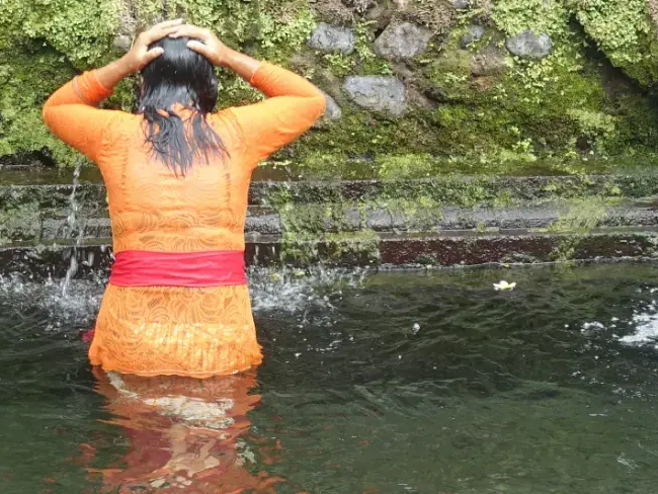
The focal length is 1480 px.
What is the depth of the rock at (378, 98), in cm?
703.9
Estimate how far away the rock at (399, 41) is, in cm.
697.3
